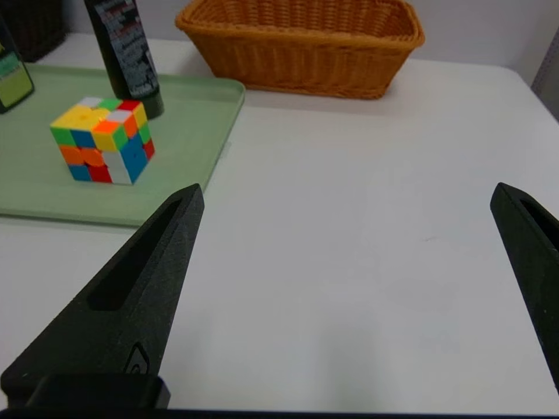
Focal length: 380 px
closer to viewer the point at <347, 86> vs the point at <385, 302>:
The point at <385, 302>
estimated depth of the point at <333, 26>:
56 cm
Distance (the point at <420, 350>, the point at <400, 201>):
14 cm
estimated depth of the point at <126, 258>:
9 cm
